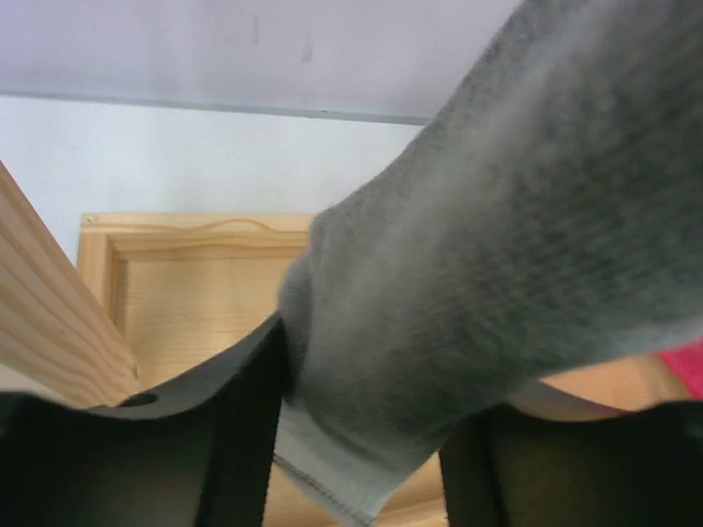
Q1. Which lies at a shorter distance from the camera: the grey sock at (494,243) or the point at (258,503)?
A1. grey sock at (494,243)

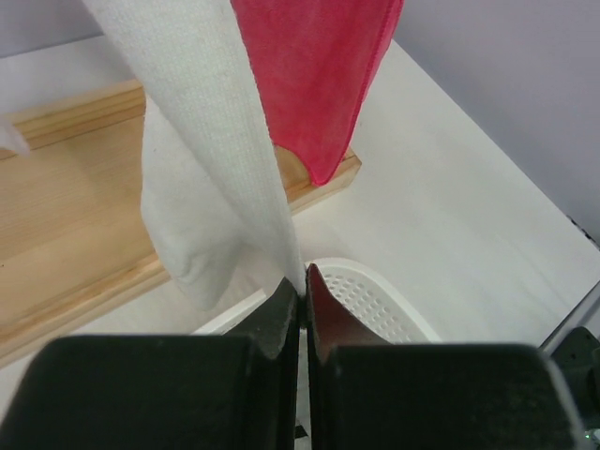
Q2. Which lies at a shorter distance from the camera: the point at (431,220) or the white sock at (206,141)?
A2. white sock at (206,141)

